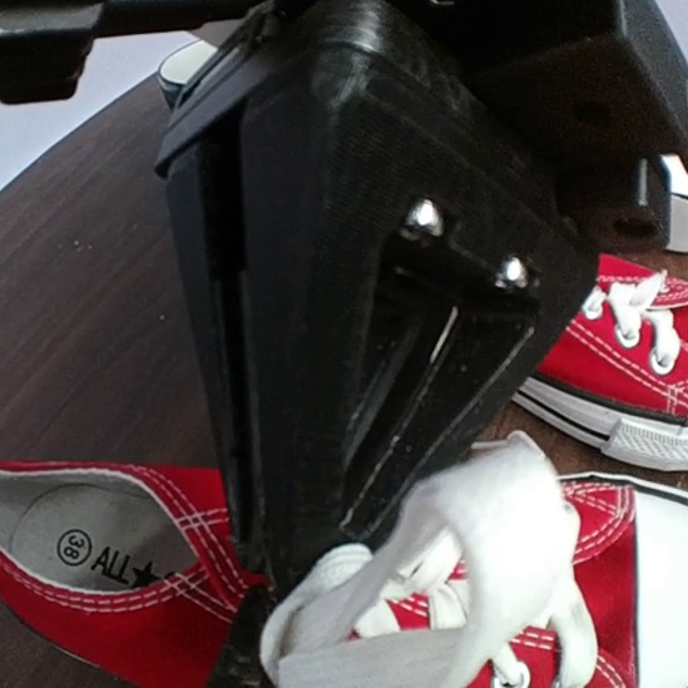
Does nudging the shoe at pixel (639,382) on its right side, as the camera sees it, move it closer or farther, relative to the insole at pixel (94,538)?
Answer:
closer
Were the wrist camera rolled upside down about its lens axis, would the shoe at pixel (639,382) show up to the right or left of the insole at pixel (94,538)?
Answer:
left
